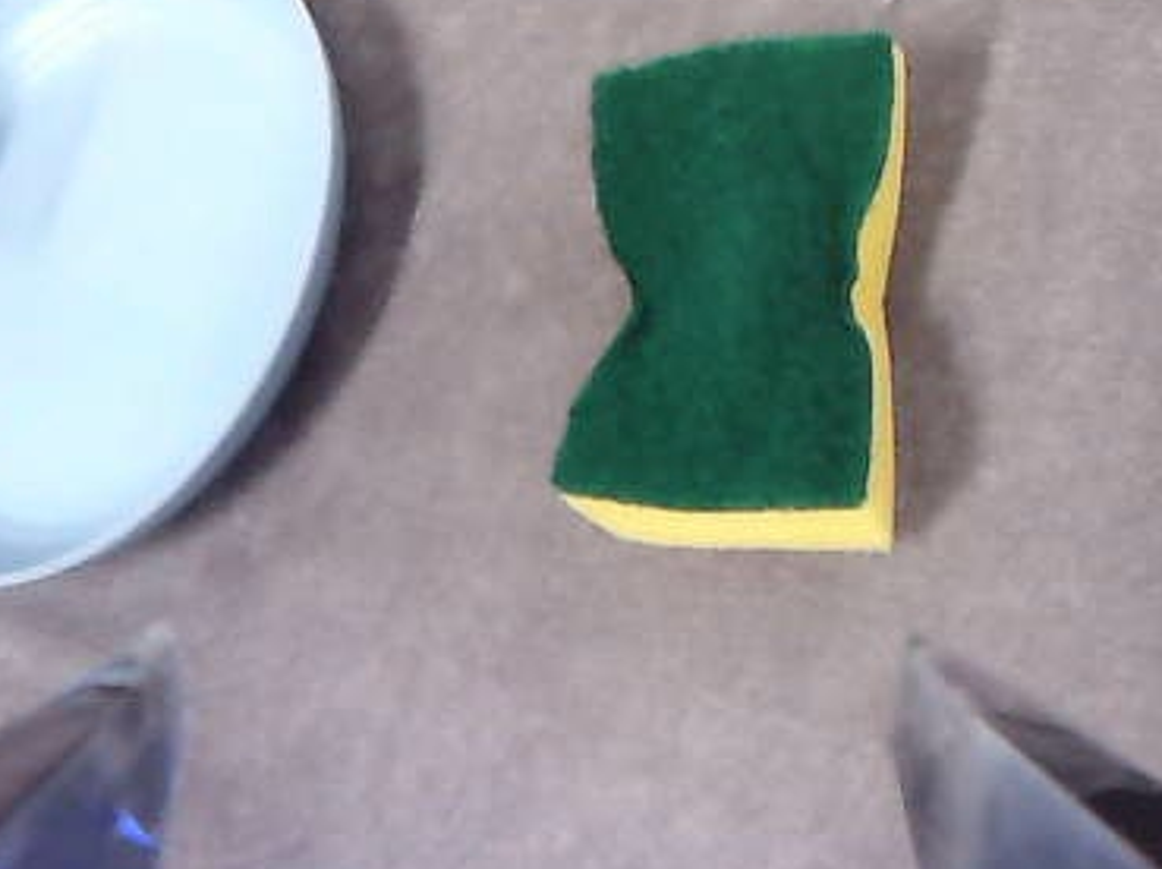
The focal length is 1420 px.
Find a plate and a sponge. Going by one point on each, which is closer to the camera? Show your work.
Plate: pixel (29, 373), depth ≈ 41.5 cm
Sponge: pixel (729, 423), depth ≈ 27.6 cm
Depths: 27.6 < 41.5
Closer: sponge
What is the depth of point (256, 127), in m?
0.400
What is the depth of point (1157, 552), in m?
0.263
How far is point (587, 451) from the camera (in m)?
0.289
